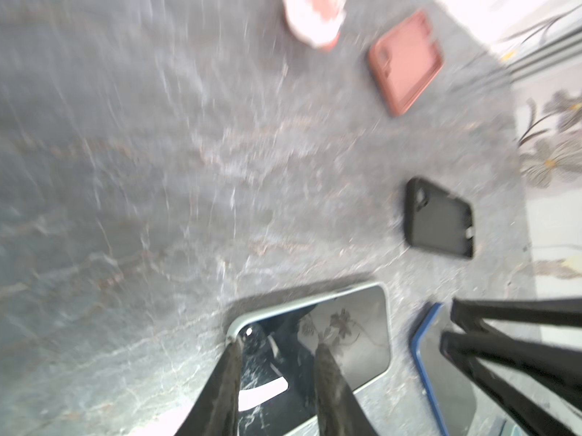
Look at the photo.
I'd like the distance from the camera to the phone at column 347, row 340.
0.199 meters
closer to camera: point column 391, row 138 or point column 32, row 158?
point column 32, row 158
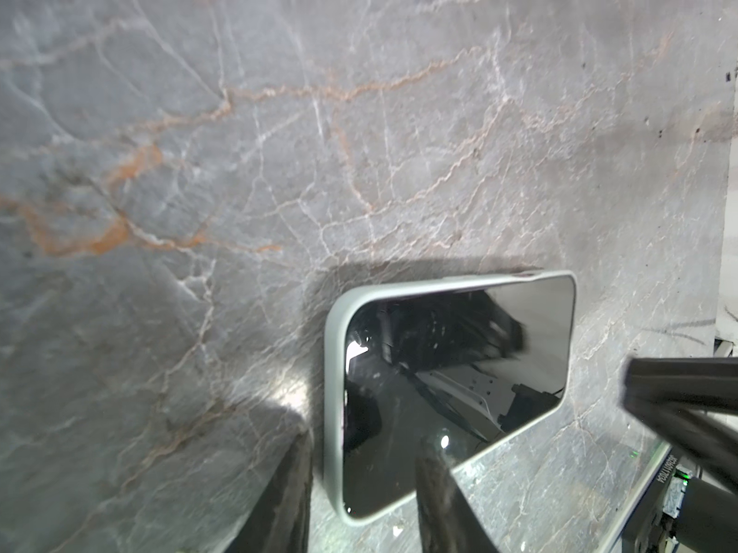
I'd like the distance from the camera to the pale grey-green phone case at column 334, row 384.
0.094 meters
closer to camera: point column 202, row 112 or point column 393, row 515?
point column 202, row 112
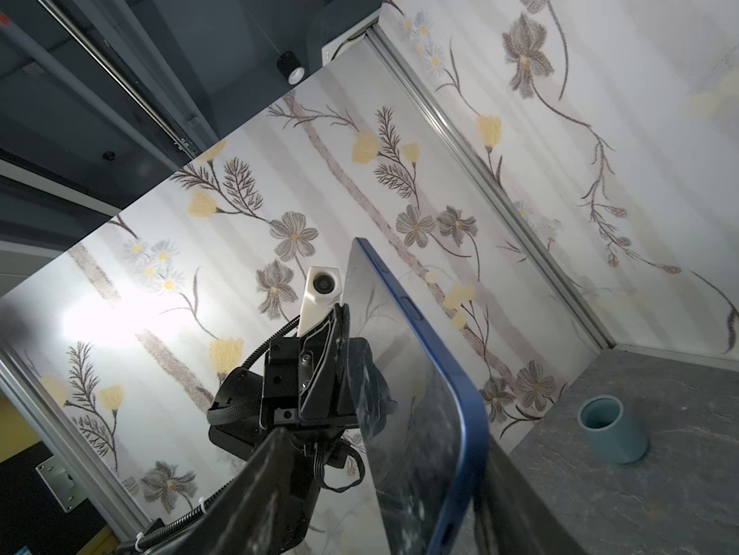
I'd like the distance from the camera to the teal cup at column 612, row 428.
0.507 meters
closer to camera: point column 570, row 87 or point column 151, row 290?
point column 570, row 87
